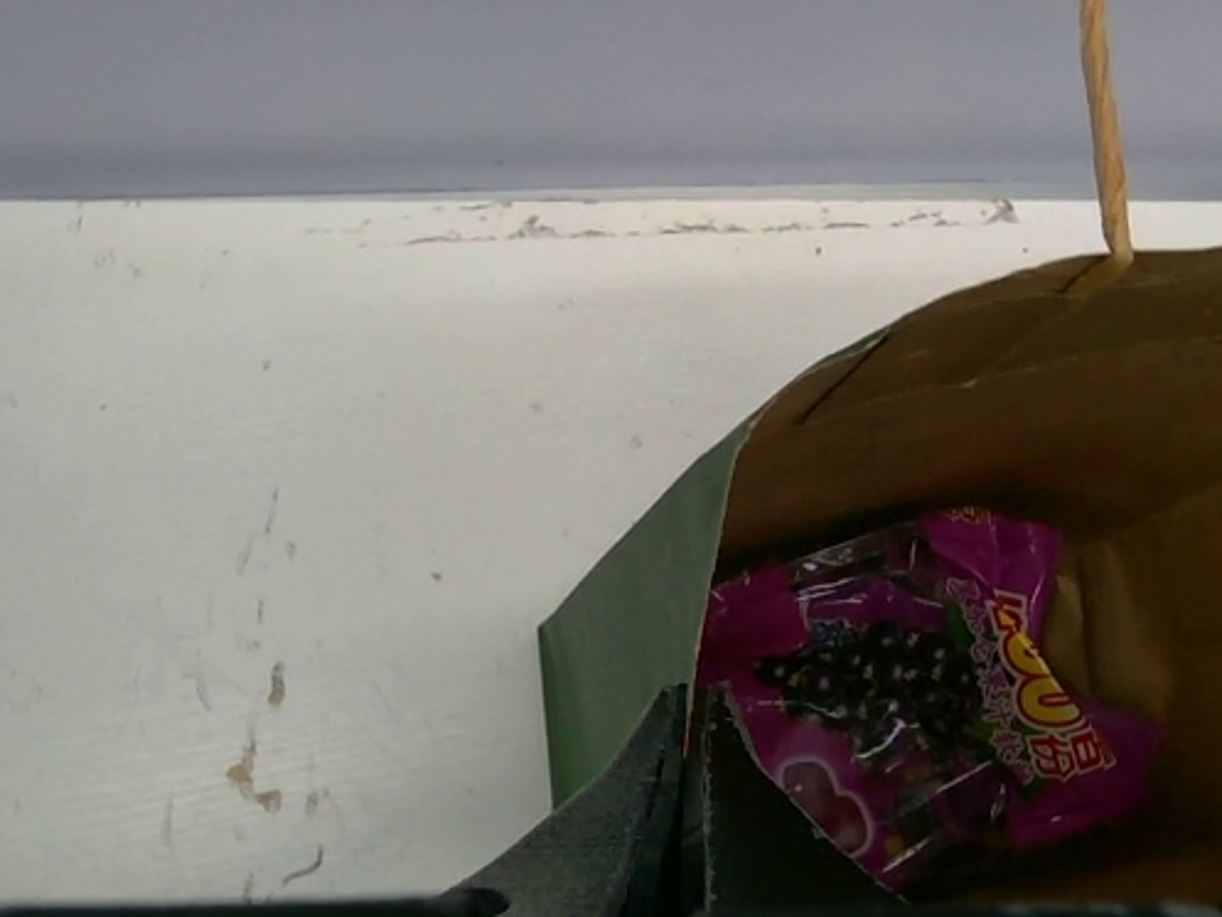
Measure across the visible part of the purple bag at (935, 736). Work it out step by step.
Real size ≈ 11.3 cm
Endpoints: (866, 537), (977, 853)
Size in the image = √((977 - 866)² + (853 - 537)²) = 335 px
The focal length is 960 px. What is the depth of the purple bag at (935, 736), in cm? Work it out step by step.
Distance = focal length × real size / size in the image = 960 × 11.3 / 335 = 32.4 cm
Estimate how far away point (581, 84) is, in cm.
39.0
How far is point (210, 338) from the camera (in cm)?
37.6
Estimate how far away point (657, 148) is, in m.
0.43
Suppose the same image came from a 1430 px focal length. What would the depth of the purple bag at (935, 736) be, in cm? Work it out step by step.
Distance = focal length × real size / size in the image = 1430 × 11.3 / 335 = 48.2 cm
